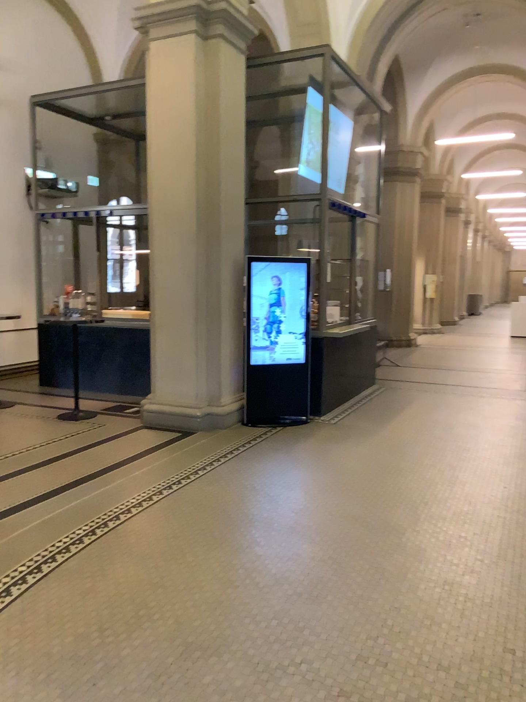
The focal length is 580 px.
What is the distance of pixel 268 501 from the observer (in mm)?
4070

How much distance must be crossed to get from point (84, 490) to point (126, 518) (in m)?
0.63

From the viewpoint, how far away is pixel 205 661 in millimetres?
2361

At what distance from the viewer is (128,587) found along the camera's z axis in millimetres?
2918

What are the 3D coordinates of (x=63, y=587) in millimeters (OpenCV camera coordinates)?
(-994, 1216, 2914)

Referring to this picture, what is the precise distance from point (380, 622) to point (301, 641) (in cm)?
40

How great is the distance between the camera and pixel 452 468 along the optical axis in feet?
15.3

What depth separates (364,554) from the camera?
10.9 ft

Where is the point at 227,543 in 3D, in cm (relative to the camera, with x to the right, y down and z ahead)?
(-20, 117, 342)

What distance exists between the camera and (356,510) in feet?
12.9

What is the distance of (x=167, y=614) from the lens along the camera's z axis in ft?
8.82

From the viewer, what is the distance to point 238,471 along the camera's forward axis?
472 centimetres

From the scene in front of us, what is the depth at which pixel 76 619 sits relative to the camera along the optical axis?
2.64m

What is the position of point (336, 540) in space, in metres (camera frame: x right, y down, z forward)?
(0.45, 1.17, 3.48)

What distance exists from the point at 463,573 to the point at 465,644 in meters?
0.65
